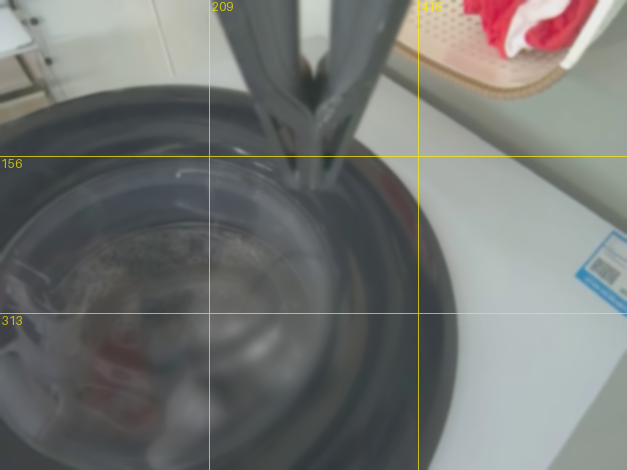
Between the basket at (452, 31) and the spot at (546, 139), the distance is 7 in.
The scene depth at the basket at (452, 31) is 18 in.
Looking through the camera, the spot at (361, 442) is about 10 in away.
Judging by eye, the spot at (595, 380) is 13 in from the camera.
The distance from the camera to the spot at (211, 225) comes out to 17 in.
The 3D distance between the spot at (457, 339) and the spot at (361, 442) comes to 4 in.
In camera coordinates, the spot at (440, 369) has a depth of 12 in.
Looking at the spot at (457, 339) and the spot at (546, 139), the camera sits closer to the spot at (457, 339).
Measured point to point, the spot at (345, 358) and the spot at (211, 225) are 8 in apart.
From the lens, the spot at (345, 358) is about 12 in away.
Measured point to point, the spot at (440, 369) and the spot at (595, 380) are 6 in apart.
